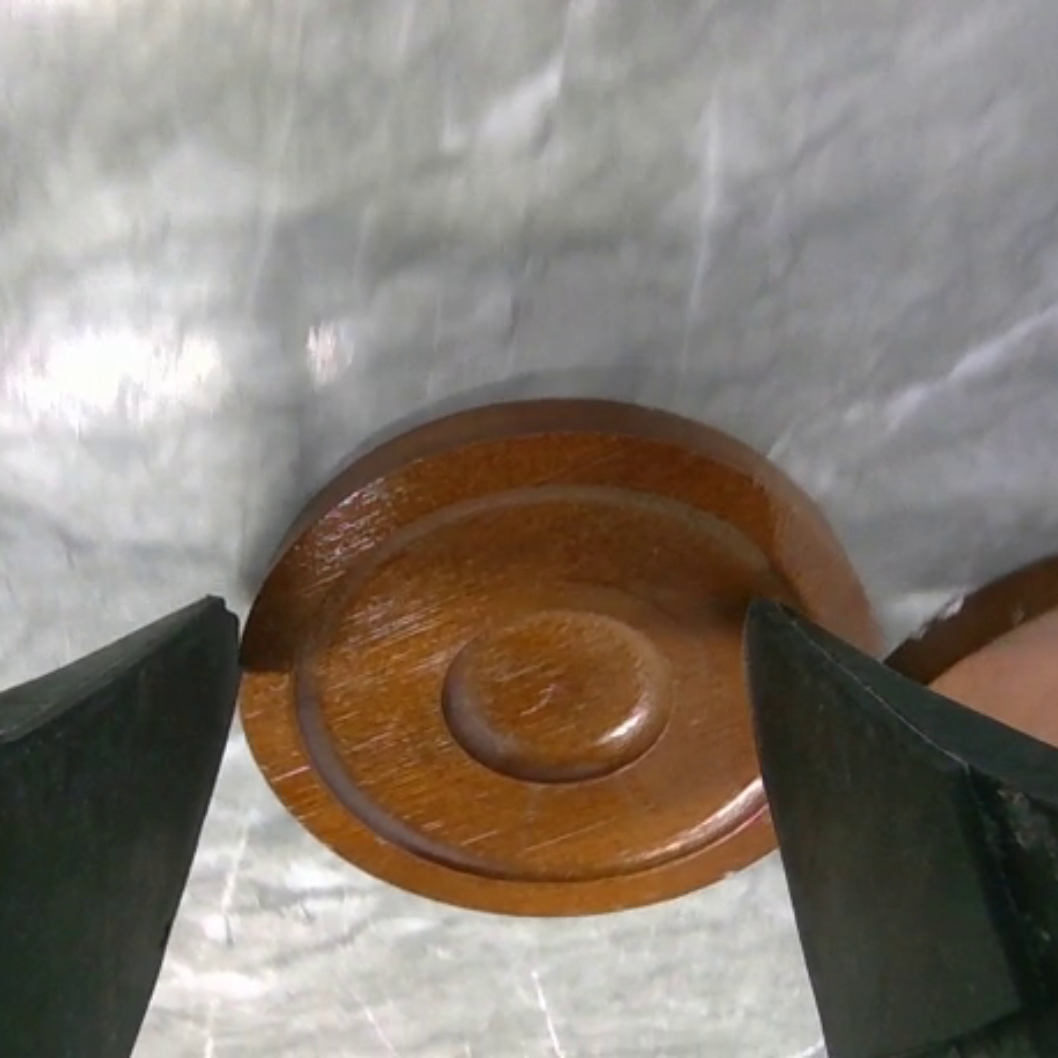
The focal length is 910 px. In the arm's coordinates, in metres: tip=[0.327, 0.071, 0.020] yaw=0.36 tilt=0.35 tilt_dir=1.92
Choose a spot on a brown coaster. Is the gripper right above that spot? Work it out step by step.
Brown coaster: pixel (495, 701)
Going straight down, the gripper lands at: (488, 619)
Gap right in the picture ~ 0.000 m
Gap up in the picture ~ -0.016 m
Picture right, in the arm's axes = (cos(yaw), sin(yaw)) = (cos(0.36), sin(0.36)) = (0.936, 0.352)
Picture up, in the arm's axes = (-sin(yaw), cos(yaw)) = (-0.352, 0.936)
Move = gap right * picture right + gap up * picture up = 0.000 * (0.936, 0.352) + (-0.016) * (-0.352, 0.936) = (0.006, -0.015) m
New position = tip + move = (0.327, 0.071) + (0.006, -0.015) = (0.333, 0.056) m
Length of the move = sqrt(0.006**2 + (-0.015)**2) = 0.016 m
Lined up (within 0.02 m)? 0.016 < 0.02, so yes
